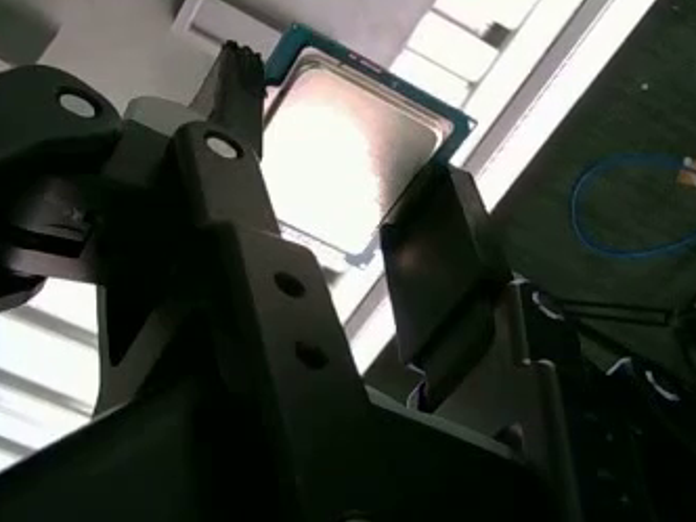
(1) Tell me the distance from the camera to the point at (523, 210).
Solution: 135.5 cm
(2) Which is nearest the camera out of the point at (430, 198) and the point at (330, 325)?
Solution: the point at (330, 325)
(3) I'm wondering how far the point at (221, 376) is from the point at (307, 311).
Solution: 1.1 cm
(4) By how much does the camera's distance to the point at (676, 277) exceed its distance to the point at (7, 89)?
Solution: 134.3 cm
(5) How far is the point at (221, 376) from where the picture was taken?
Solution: 8.4 cm
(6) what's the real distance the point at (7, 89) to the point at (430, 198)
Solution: 7.8 cm
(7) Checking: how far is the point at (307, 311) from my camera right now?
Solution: 8.8 cm
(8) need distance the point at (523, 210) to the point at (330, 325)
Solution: 130.0 cm
